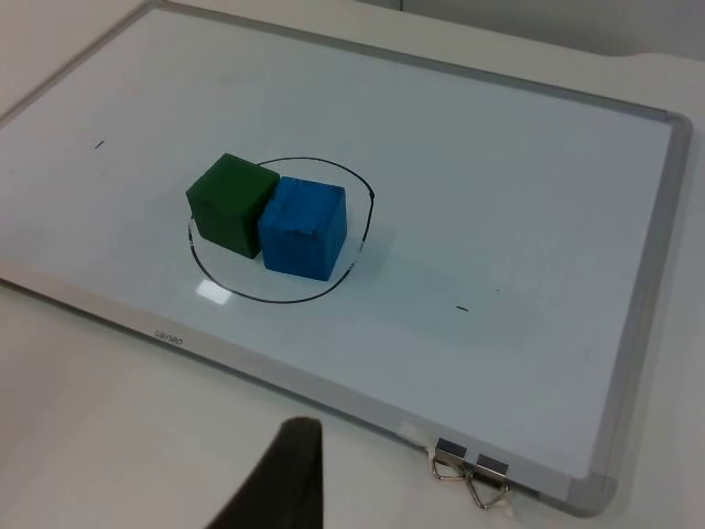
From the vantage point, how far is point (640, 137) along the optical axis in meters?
0.583

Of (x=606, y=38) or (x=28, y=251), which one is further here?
(x=606, y=38)

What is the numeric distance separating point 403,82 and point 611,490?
16.44 inches

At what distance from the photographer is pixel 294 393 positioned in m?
0.431

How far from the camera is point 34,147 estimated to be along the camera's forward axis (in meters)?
0.597

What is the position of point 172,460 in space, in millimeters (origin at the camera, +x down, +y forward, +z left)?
(106, 404, 107)

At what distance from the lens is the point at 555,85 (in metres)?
0.641

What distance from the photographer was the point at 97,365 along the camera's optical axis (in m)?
0.449

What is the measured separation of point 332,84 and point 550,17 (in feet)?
0.828

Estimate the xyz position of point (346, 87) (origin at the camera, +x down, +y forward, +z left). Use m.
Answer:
(-0.187, 0.643, 0.005)

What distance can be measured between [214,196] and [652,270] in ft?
1.042

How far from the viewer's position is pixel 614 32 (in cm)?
69.2

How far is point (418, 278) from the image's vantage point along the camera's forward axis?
19.13 inches

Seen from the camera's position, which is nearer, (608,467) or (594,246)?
(608,467)

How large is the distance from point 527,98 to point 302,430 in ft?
1.882

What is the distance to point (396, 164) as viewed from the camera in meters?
0.568

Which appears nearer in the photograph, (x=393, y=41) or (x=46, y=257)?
(x=46, y=257)
